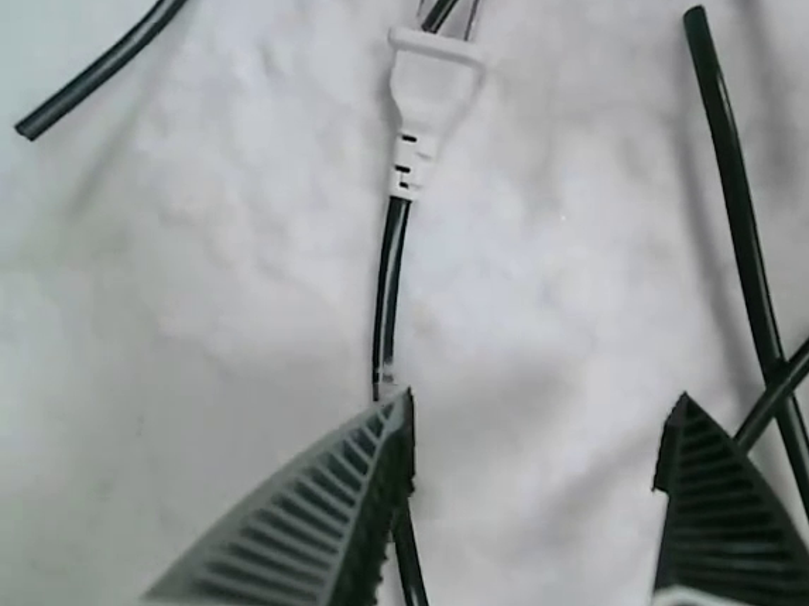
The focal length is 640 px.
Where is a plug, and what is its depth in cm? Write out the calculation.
Location: (438, 71)
Edges: (392, 93), (476, 92)
Apparent span = √((476 − 392)² + (93 − 92)²) = 84 px
Real span ≈ 2.0 cm
Depth = focal length × real span ÷ apparent span = 640 × 2.0 ÷ 84 = 15.2 cm
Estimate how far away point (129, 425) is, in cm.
16.8
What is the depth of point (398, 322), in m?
0.157
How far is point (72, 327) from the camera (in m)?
0.171
